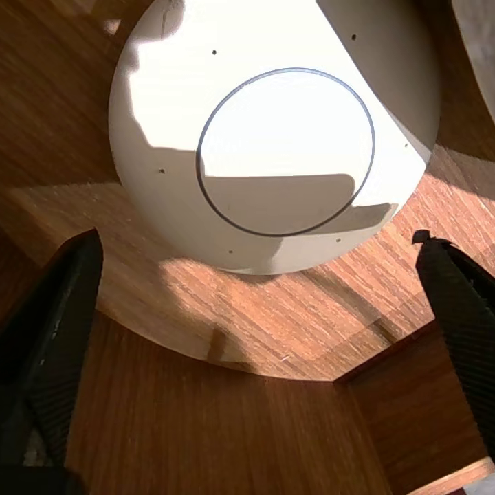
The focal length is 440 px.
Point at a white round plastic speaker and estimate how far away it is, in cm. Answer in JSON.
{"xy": [276, 91], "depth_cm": 11.0}
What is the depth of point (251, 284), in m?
0.20
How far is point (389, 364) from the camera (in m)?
0.24
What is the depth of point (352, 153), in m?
0.12
